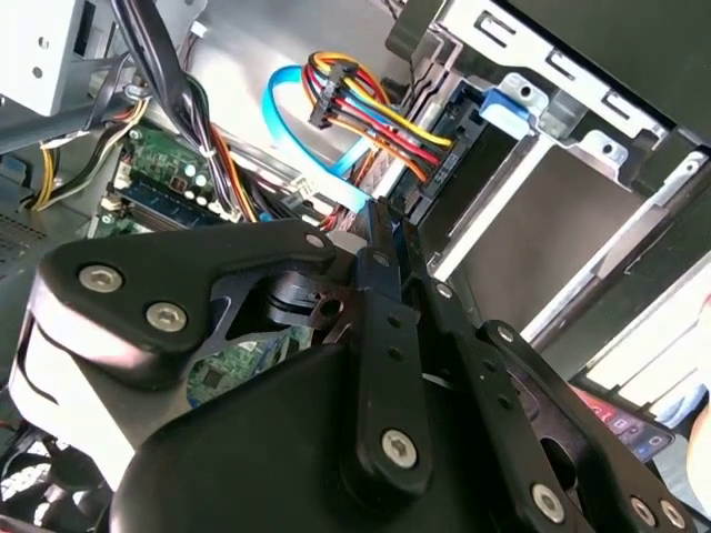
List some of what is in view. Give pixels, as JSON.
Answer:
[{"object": "light-blue flat cable", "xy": [273, 112]}]

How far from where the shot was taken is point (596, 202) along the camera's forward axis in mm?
200

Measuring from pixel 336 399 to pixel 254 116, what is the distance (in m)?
0.271

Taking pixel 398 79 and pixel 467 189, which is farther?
pixel 398 79

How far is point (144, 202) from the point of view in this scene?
11.49 inches

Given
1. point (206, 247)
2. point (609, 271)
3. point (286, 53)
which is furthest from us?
point (286, 53)

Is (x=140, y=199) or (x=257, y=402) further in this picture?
(x=140, y=199)

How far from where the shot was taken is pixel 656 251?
0.149 m

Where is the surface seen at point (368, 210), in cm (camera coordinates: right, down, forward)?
(0.5, -1.8, 14.9)

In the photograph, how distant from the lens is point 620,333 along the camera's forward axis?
166 millimetres

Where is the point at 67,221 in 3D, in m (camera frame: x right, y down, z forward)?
(-0.215, -0.032, 0.327)

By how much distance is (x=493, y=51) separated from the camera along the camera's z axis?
129 mm

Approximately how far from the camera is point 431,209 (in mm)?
170

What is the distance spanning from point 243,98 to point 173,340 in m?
0.270

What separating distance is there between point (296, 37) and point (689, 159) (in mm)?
232

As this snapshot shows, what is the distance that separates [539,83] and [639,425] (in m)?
0.400

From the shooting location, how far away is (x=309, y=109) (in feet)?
0.994

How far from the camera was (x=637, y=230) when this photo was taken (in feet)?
0.504
